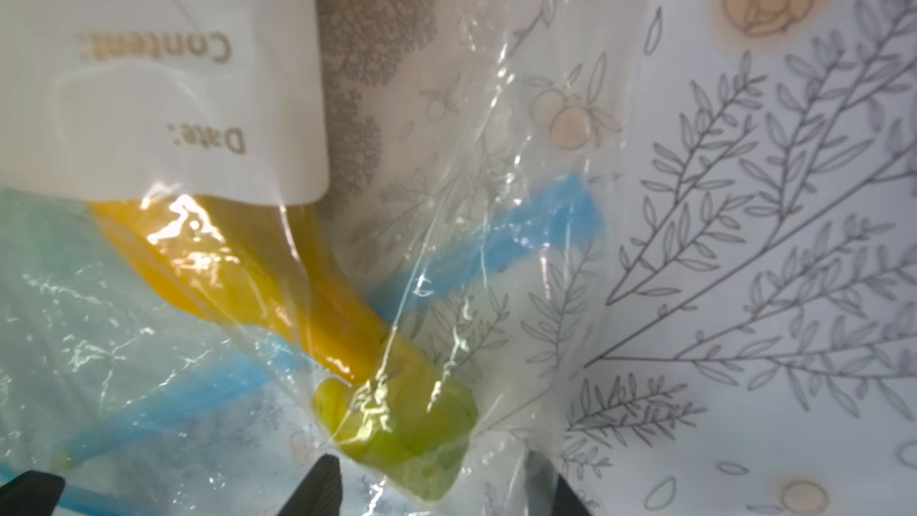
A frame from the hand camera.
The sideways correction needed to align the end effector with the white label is five centimetres left.
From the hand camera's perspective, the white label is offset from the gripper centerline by nine centimetres up.
